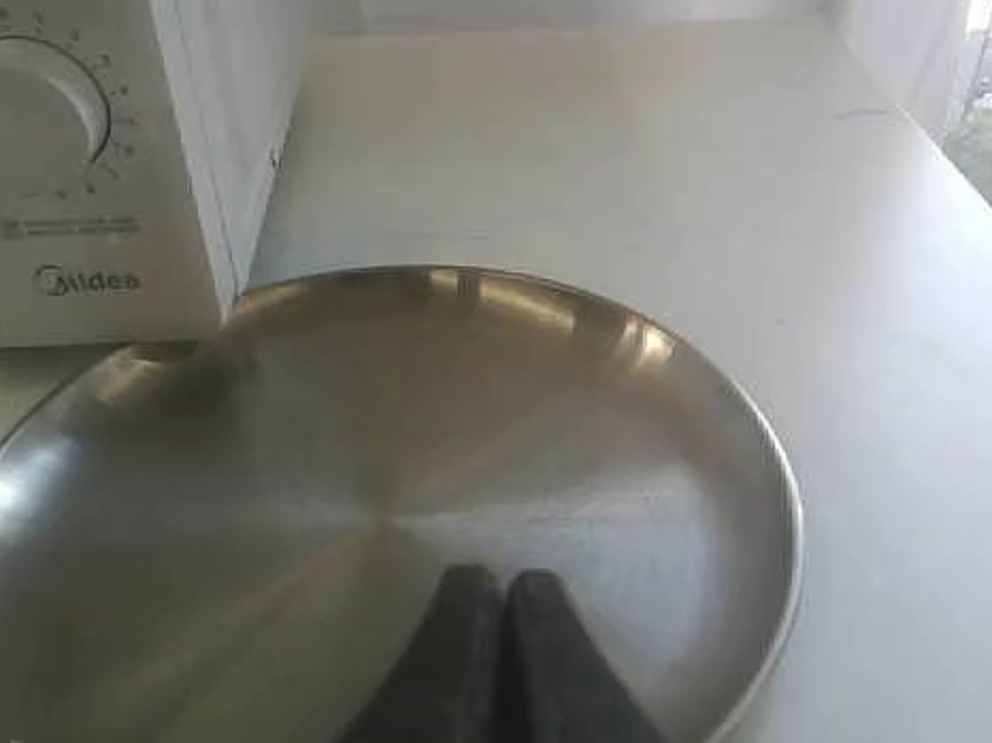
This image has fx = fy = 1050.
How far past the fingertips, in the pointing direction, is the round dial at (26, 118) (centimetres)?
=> ~23.9 centimetres.
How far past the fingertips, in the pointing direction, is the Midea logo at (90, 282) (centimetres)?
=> ~27.8 centimetres.
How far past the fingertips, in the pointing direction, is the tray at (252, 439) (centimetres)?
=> ~24.7 centimetres.
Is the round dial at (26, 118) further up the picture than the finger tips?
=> Yes.
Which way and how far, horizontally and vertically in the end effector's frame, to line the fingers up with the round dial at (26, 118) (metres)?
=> 0.146 metres left, then 0.030 metres up.
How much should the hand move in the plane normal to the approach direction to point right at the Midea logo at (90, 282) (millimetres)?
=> 149 millimetres left, then 34 millimetres down.
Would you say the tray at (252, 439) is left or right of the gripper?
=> Left.
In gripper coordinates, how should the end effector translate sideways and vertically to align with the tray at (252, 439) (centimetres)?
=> 8.7 centimetres left, then 8.4 centimetres down.
